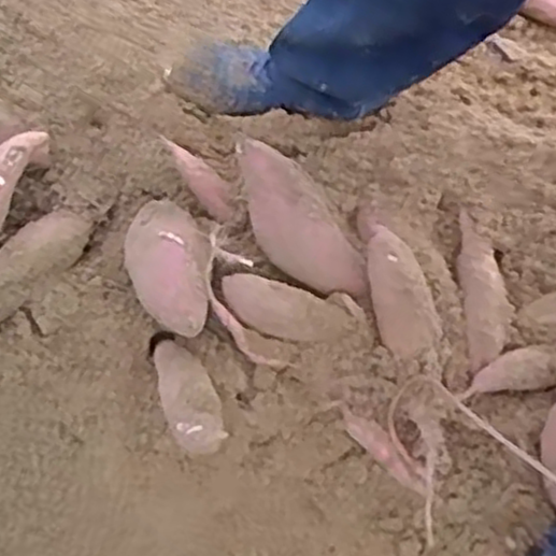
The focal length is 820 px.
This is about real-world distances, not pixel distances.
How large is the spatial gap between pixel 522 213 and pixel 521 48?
334 mm

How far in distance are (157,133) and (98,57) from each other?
126 millimetres

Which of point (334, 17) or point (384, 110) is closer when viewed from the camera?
point (334, 17)

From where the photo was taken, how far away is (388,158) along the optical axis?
3.037 feet

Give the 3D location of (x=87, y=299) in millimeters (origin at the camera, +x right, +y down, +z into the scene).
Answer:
(-195, 21, 837)

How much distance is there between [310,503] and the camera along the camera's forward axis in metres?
0.820

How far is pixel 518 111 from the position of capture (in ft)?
3.441

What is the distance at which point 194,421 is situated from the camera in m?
0.660

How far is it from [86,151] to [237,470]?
39.3cm

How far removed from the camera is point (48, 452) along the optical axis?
813 mm

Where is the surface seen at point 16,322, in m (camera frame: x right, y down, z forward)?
(-0.266, 0.044, 0.830)

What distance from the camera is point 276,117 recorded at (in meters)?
0.953

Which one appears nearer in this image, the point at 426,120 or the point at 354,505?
the point at 354,505

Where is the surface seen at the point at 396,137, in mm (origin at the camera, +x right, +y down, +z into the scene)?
(135, -163, 939)

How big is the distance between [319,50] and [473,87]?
288mm

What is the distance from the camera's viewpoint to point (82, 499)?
0.801 meters

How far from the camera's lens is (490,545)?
84.2 cm

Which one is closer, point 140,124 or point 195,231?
point 195,231

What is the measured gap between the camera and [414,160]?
0.912 metres

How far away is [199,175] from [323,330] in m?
0.213

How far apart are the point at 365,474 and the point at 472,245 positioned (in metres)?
0.260
